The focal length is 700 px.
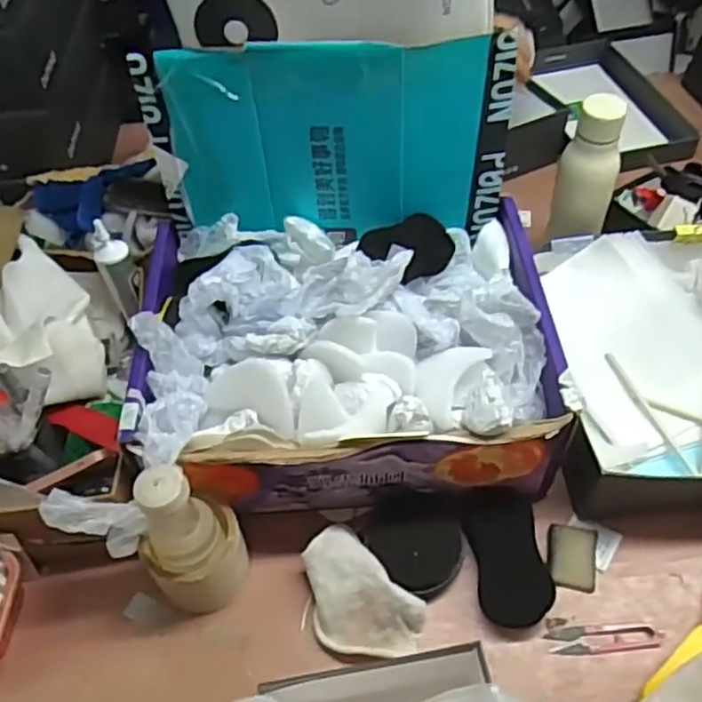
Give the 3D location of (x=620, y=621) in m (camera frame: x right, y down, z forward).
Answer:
(0.244, 0.245, 0.634)

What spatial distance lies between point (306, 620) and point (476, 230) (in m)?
0.450

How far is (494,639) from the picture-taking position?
635 millimetres

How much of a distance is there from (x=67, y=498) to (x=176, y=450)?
111 millimetres

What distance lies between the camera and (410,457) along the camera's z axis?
61.6cm

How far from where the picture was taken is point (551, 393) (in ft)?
2.097

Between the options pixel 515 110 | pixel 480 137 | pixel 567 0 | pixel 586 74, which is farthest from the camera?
pixel 567 0

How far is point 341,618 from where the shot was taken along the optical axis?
62.9 centimetres

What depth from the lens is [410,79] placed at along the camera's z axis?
64.6cm

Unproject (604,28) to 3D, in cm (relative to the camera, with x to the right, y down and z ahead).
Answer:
(78.4, -99.5, 216.1)

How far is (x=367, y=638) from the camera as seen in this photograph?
629 mm

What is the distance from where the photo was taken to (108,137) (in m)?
1.094

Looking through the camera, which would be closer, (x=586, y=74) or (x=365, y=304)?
(x=365, y=304)

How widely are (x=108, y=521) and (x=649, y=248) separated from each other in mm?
639

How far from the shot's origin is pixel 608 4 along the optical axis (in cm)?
215.9

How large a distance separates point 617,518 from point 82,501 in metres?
0.517

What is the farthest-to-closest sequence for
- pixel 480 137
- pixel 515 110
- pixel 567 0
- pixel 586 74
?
pixel 567 0 → pixel 586 74 → pixel 515 110 → pixel 480 137

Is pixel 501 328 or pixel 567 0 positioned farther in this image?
pixel 567 0

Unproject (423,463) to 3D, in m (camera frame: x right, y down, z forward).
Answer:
(0.066, 0.103, 0.640)

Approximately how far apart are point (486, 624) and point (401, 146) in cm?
46.5

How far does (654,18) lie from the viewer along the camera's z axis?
6.980ft

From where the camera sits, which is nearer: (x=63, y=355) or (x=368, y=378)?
(x=368, y=378)

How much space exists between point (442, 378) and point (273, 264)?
8.21 inches
